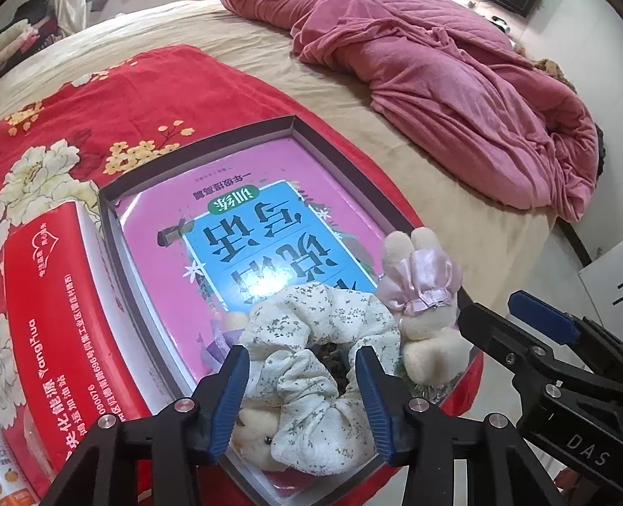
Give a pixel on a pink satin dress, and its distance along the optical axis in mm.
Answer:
(421,297), 154 mm

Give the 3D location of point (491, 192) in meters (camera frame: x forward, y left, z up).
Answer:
(0.350, -0.275, 0.100)

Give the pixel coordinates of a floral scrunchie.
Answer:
(319,359)

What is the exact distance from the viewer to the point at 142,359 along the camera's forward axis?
0.12 meters

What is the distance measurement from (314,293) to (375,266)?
11.0 cm

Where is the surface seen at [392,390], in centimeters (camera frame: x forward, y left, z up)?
(8.2, -2.8, -4.6)

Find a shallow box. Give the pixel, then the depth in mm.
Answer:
(292, 124), 291 mm

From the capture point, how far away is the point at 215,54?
0.45 metres

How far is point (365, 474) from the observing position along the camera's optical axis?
0.420 ft

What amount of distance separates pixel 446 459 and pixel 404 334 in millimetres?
112

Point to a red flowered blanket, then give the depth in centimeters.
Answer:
[141, 93], 32.2 centimeters

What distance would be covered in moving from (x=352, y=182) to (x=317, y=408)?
0.22m

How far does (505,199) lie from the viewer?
355 mm

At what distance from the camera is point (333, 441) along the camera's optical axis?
3.78 inches

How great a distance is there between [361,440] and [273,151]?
275 millimetres

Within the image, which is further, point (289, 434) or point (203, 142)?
point (203, 142)

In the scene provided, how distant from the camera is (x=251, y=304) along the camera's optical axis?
0.648 feet

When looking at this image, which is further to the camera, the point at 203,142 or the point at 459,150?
the point at 459,150

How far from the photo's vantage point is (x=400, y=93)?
0.34 m

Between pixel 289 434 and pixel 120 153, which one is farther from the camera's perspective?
pixel 120 153

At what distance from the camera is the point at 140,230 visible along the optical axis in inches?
8.11
